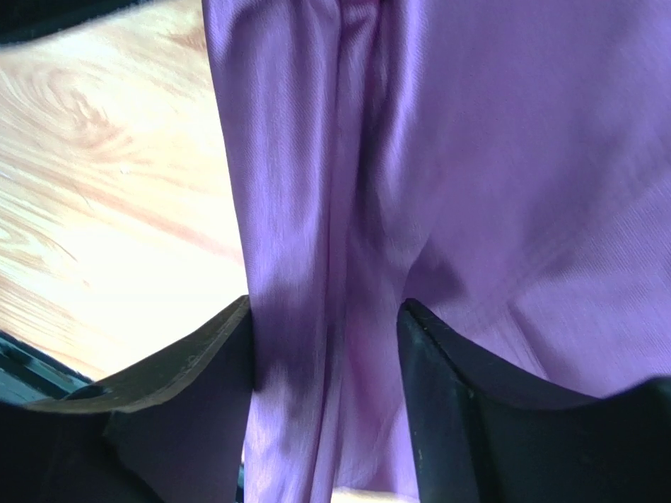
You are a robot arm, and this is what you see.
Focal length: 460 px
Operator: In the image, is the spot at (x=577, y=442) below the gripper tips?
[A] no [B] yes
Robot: [B] yes
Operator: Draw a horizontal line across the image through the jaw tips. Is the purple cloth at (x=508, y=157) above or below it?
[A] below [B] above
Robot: [B] above
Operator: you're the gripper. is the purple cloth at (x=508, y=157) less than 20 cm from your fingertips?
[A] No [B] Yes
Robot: [B] Yes
